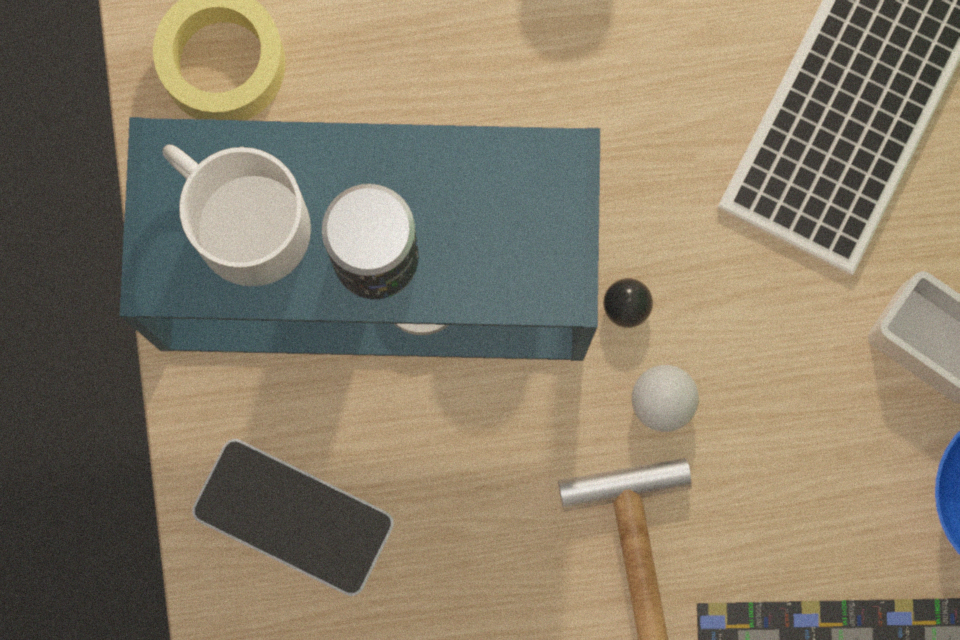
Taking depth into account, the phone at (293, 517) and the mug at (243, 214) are 1.0 feet apart.
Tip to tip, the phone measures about 0.5 feet.
